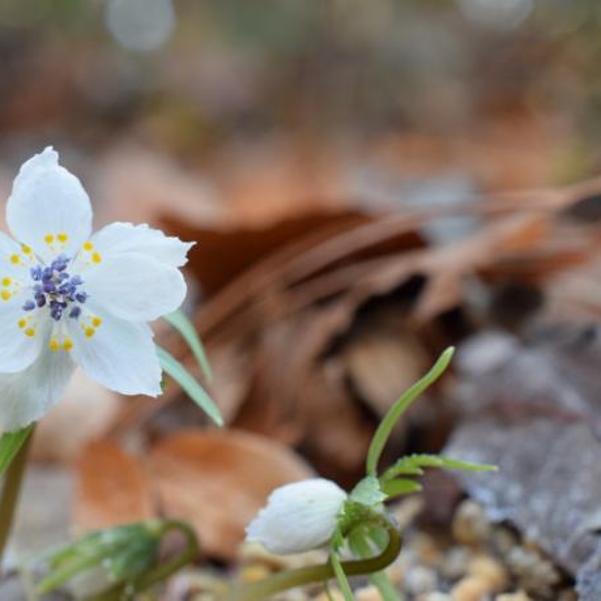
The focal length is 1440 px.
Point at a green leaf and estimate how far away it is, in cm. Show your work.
Position in the image: (403, 408)
Opposite edges: (366, 472), (451, 346)
Size in pixels = √((451 - 366)² + (472 - 346)²) = 152 px
True size ≈ 1.1 cm
Distance from the camera = focal length × true size / size in pixels = 1440 × 1.1 / 152 = 10.4 cm
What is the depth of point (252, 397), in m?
0.156
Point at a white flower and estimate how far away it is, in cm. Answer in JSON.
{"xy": [56, 294], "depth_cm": 10.9}
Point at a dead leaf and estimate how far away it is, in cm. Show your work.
Position in the image: (220, 481)
Opposite edges: (154, 490), (311, 469)
Size in pixels = √((311 - 154)² + (490 - 469)²) = 158 px
True size ≈ 1.6 cm
Distance from the camera = focal length × true size / size in pixels = 1440 × 1.6 / 158 = 14.6 cm
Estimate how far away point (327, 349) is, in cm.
15.2
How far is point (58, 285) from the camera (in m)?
0.109
